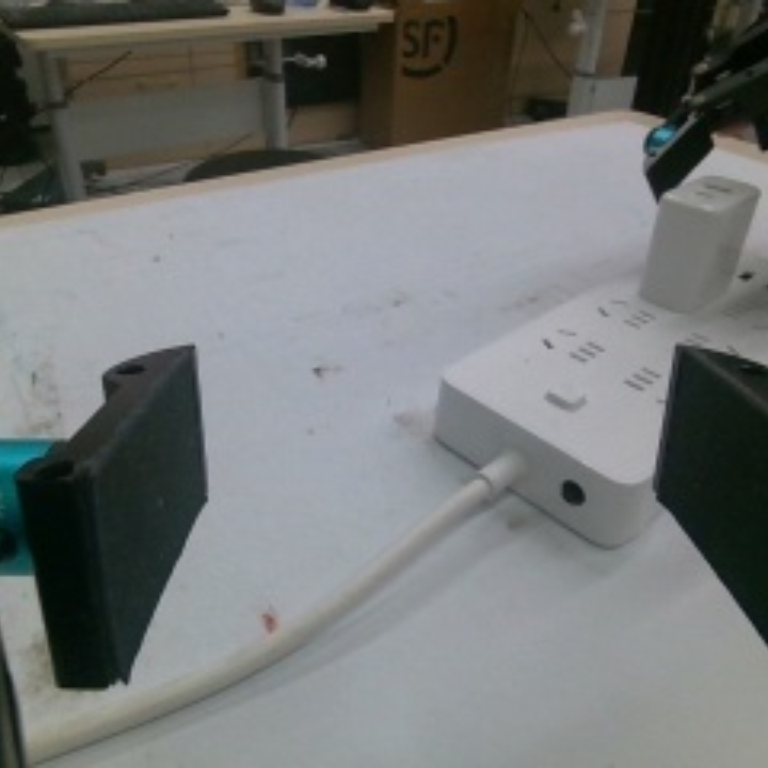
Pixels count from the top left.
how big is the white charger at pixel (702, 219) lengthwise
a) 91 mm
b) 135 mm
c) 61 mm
c)
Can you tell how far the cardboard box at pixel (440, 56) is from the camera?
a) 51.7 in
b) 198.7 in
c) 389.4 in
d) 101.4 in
d)
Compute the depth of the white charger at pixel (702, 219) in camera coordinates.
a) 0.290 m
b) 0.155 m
a)
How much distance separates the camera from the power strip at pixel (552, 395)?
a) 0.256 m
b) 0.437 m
a)
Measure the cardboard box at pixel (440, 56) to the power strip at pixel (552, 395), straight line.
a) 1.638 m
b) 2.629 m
b)
